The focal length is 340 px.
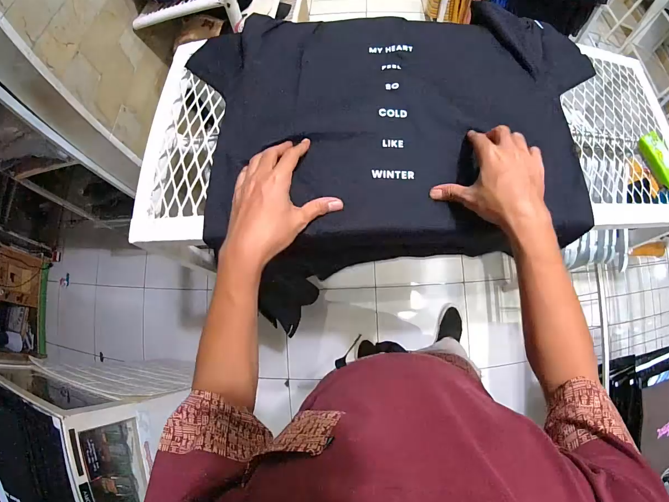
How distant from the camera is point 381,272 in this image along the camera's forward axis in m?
1.47

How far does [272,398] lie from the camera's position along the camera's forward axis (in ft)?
4.47

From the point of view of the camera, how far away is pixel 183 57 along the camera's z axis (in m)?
0.52

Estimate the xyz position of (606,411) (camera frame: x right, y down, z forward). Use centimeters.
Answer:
(27.4, 17.8, 24.4)

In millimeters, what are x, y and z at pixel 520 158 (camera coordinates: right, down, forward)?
(208, -105, 334)

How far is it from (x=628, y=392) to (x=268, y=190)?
96.5 cm

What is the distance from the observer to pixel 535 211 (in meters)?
0.30

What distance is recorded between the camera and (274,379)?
1.46 metres

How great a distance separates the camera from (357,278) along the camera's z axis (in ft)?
4.76

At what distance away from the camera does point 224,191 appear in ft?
1.49

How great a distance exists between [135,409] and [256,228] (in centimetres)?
59.5

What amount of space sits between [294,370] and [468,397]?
1.21 m

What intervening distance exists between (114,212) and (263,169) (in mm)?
987

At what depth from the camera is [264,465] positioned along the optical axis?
24.8 cm

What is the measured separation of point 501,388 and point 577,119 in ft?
4.59

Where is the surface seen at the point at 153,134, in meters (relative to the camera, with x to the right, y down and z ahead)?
(-0.310, -0.184, 0.489)

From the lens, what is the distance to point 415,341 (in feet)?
4.55
